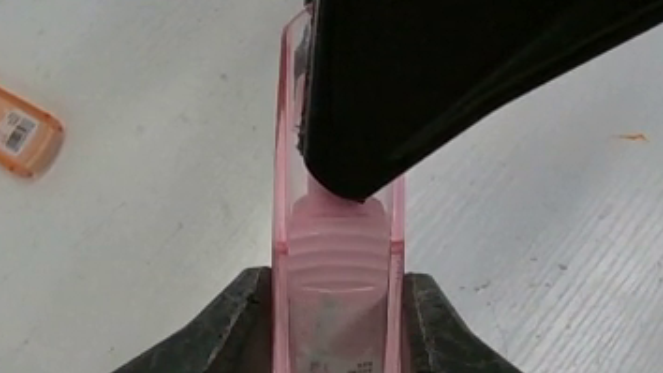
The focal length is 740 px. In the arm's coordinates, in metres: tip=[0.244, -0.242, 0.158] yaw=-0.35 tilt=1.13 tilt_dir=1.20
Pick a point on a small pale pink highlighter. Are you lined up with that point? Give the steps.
Small pale pink highlighter: pixel (336, 248)
Spot straight below the gripper: (339, 290)
Gap right in the picture ≈ -0.001 m
Gap up in the picture ≈ 0.006 m
Picture right, in the arm's axes = (cos(yaw), sin(yaw)) = (cos(-0.35), sin(-0.35)) = (0.939, -0.343)
Picture up, in the arm's axes = (-sin(yaw), cos(yaw)) = (0.343, 0.939)
Move = gap right × picture right + gap up × picture up = -0.001 × (0.939, -0.343) + 0.006 × (0.343, 0.939) = (0.001, 0.006) m
Target = tip + move = (0.244, -0.242) + (0.001, 0.006) = (0.245, -0.236) m
Distance to move = √(0.001² + 0.006²) = 0.006 m
Lined up (within 0.02 m)? 0.006 < 0.02, so yes
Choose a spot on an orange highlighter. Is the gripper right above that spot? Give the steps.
Orange highlighter: pixel (15, 134)
Spot straight below the gripper: (339, 290)
Gap right in the picture ≈ -0.127 m
Gap up in the picture ≈ 0.076 m
Picture right, in the arm's axes = (cos(yaw), sin(yaw)) = (cos(-0.35), sin(-0.35)) = (0.939, -0.343)
Picture up, in the arm's axes = (-sin(yaw), cos(yaw)) = (0.343, 0.939)
Move = gap right × picture right + gap up × picture up = -0.127 × (0.939, -0.343) + 0.076 × (0.343, 0.939) = (-0.093, 0.115) m
Target = tip + move = (0.244, -0.242) + (-0.093, 0.115) = (0.151, -0.127) m
Distance to move = √((-0.093)² + 0.115²) = 0.148 m
Lined up (within 0.02 m)? 0.148 ≥ 0.02, so no
